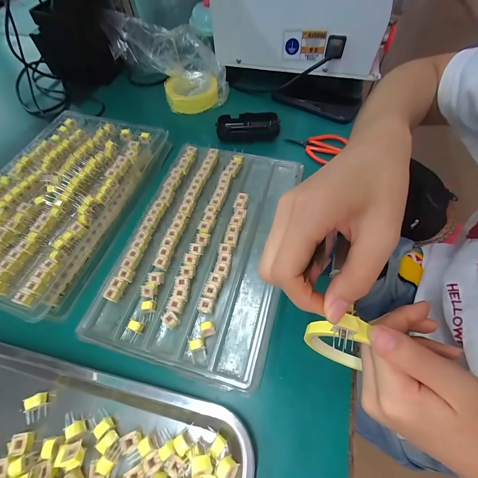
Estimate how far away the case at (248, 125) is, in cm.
43.5
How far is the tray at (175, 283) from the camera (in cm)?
32.4
